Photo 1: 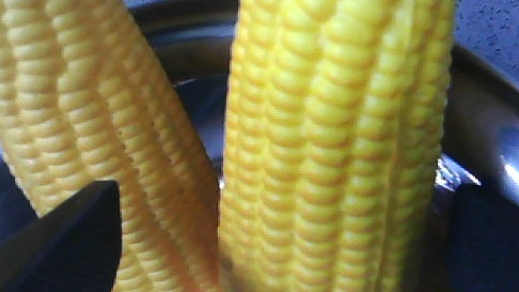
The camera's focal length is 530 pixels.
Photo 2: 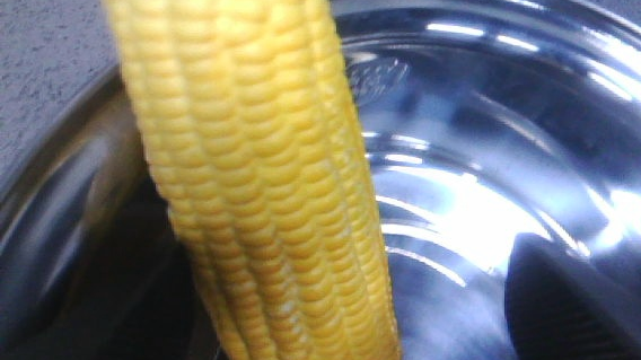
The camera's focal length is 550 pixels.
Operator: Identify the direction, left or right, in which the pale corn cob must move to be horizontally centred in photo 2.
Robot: right
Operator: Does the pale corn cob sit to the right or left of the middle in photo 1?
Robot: right
